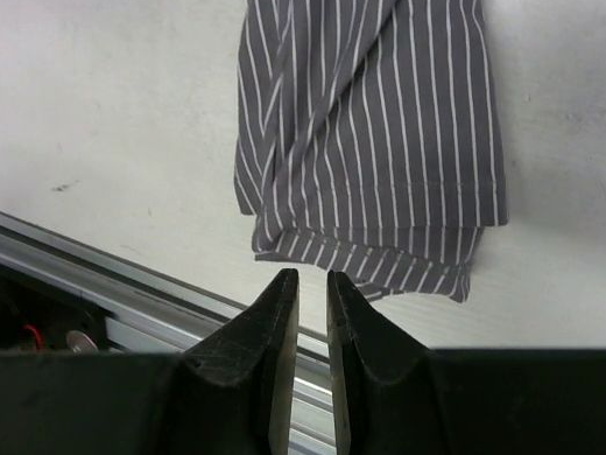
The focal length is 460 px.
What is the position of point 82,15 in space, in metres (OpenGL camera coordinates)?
(-0.116, 0.112, -0.239)

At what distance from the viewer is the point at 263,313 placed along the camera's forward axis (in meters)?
0.10

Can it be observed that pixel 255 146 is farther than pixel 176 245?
No

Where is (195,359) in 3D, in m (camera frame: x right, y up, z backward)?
(-0.018, -0.022, -0.077)

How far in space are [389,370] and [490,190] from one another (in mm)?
135

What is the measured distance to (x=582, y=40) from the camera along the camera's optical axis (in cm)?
15.6

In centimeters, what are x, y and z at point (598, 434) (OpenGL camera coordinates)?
(2.0, -1.4, -3.0)

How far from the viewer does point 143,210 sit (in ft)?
0.92

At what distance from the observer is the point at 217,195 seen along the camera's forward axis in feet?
0.83

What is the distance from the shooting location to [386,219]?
0.683ft

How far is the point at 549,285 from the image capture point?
197 mm

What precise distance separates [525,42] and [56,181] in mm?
282

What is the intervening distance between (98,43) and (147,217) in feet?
0.33

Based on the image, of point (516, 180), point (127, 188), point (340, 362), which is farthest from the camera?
point (127, 188)

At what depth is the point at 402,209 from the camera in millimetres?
203

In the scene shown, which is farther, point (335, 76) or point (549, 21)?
point (335, 76)

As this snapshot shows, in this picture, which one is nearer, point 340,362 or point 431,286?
point 340,362

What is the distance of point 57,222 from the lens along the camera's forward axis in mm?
319

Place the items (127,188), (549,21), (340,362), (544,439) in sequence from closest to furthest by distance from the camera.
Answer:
(544,439) < (340,362) < (549,21) < (127,188)

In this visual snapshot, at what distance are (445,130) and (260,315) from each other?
11.9cm

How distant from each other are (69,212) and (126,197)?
5.8cm

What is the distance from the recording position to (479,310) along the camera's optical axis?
0.22 metres

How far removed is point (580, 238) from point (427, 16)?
0.355 ft
